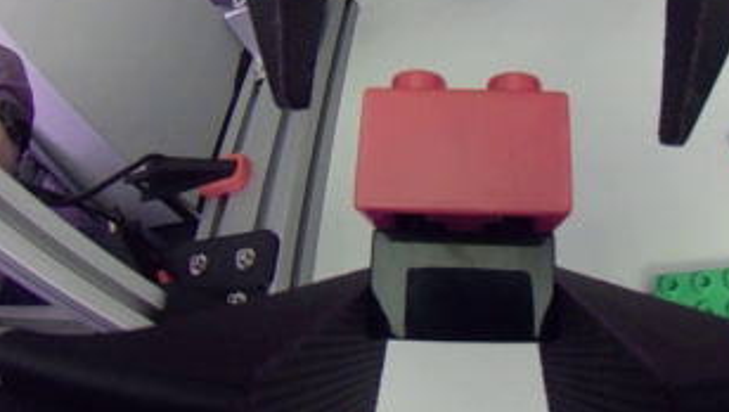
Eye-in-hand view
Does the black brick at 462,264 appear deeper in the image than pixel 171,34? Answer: no
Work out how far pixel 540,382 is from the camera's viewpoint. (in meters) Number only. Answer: 0.250
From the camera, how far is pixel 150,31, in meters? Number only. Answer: 1.514
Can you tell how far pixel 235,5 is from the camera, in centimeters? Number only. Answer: 40.3
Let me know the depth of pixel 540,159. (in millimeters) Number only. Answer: 86
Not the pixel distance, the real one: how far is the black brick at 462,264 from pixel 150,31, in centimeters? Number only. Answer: 166.2
